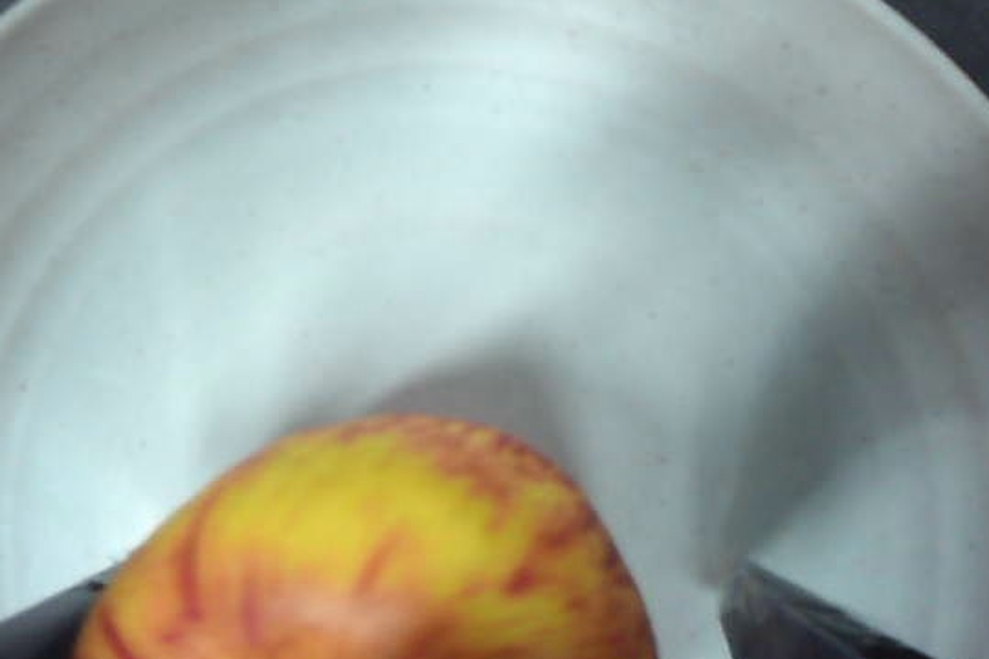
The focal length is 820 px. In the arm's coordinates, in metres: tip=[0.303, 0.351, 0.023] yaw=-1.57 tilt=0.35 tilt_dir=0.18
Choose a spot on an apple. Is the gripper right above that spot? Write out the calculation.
Apple: at (391, 614)
Where the gripper would land: (439, 579)
Error right in the picture ≈ -0.001 m
Error up in the picture ≈ 0.010 m (measured in the arm's xy plane; from this camera angle, the point appears below the landing spot)
Picture right, in the arm's axes = (cos(yaw), sin(yaw)) = (cos(-1.57), sin(-1.57)) = (0.001, -1.000)
Picture up, in the arm's axes = (-sin(yaw), cos(yaw)) = (1.000, 0.001)
Move = error right * picture right + error up * picture up = -0.001 * (0.001, -1.000) + 0.010 * (1.000, 0.001) = (0.010, 0.001) m
Goal = tip + move = (0.303, 0.351) + (0.010, 0.001) = (0.313, 0.352) m
Length of the move = sqrt(0.010^2 + 0.001^2) = 0.010 m
Lined up (within 0.02 m)? 0.010 < 0.02, so yes
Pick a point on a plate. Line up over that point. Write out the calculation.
Plate: at (676, 230)
Where the gripper would land: (439, 579)
Error right in the picture ≈ 0.035 m
Error up in the picture ≈ 0.055 m
Picture right, in the arm's axes = (cos(yaw), sin(yaw)) = (cos(-1.57), sin(-1.57)) = (0.001, -1.000)
Picture up, in the arm's axes = (-sin(yaw), cos(yaw)) = (1.000, 0.001)
Move = error right * picture right + error up * picture up = 0.035 * (0.001, -1.000) + 0.055 * (1.000, 0.001) = (0.055, -0.035) m
Goal = tip + move = (0.303, 0.351) + (0.055, -0.035) = (0.358, 0.316) m
Length of the move = sqrt(0.055^2 + (-0.035)^2) = 0.065 m
Already lined up (within 0.02 m)? 0.065 >= 0.02, so no
